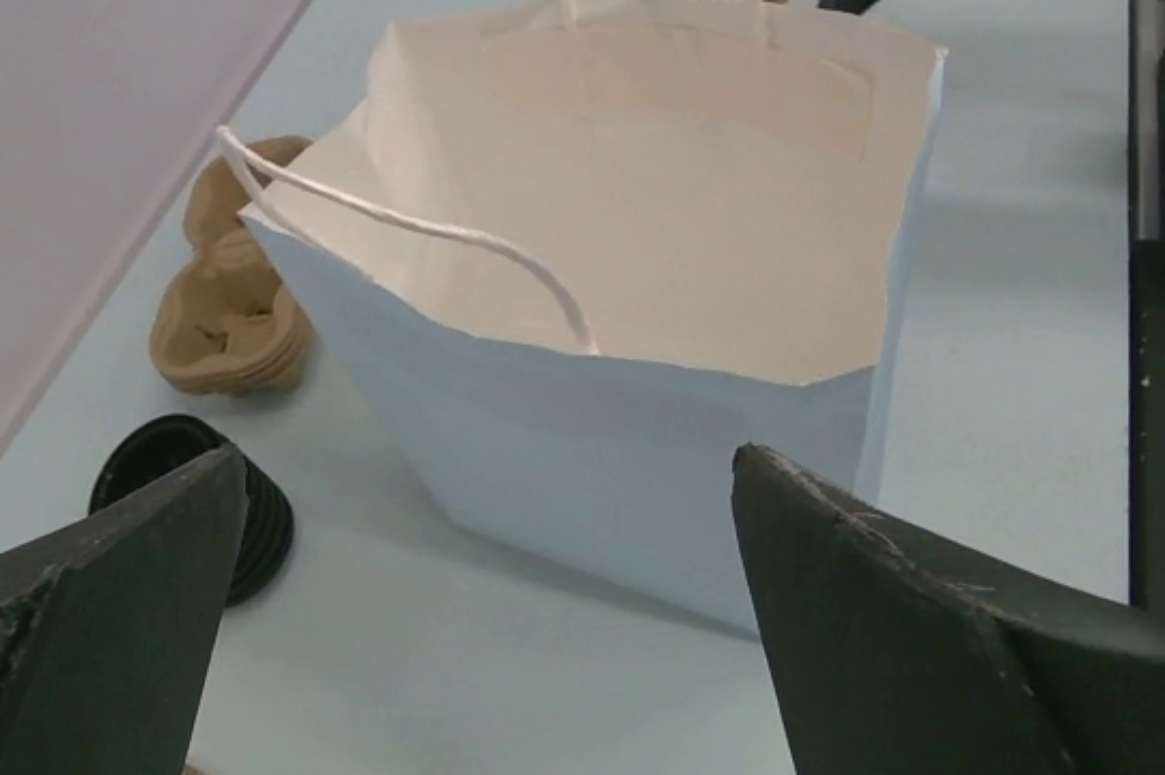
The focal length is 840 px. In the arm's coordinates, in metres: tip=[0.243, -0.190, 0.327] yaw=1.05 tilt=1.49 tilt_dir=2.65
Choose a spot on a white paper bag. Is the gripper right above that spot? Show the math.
White paper bag: at (599, 240)
Going straight down, the gripper lands at: (668, 772)
Gap right in the picture ≈ 0.009 m (as if seen from straight overhead; perspective puts the point's pixel left of the landing spot)
Gap up in the picture ≈ 0.187 m
Picture right, in the arm's axes = (cos(yaw), sin(yaw)) = (cos(1.05), sin(1.05)) = (0.498, 0.867)
Picture up, in the arm's axes = (-sin(yaw), cos(yaw)) = (-0.867, 0.498)
Move = gap right × picture right + gap up × picture up = 0.009 × (0.498, 0.867) + 0.187 × (-0.867, 0.498) = (-0.158, 0.101) m
Target = tip + move = (0.243, -0.190) + (-0.158, 0.101) = (0.085, -0.089) m
Distance to move = √((-0.158)² + 0.101²) = 0.188 m
Lined up (within 0.02 m)? 0.188 ≥ 0.02, so no
